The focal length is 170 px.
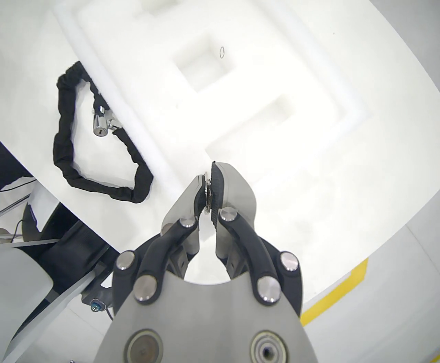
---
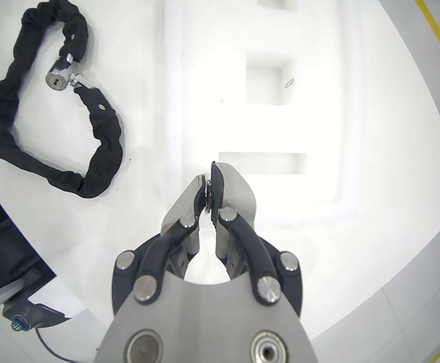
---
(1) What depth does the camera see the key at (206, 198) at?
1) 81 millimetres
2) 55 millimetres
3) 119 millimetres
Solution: 3
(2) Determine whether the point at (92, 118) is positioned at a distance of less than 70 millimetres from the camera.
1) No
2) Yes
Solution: 1
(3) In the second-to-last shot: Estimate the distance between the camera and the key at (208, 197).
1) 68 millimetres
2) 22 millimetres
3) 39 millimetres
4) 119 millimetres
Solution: 4
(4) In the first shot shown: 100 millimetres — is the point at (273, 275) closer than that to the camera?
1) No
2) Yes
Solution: 2
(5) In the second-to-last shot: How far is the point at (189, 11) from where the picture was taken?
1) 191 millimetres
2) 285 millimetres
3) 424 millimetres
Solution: 1
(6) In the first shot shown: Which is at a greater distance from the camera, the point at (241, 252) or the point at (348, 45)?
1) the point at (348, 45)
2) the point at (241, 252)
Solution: 1
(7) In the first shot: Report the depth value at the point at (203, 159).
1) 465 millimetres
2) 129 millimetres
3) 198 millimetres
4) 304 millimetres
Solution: 3
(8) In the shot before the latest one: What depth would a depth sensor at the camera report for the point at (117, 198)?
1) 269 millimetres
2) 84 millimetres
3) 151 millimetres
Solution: 1
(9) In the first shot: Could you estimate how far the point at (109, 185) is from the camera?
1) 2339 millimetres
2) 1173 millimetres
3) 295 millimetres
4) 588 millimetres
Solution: 3
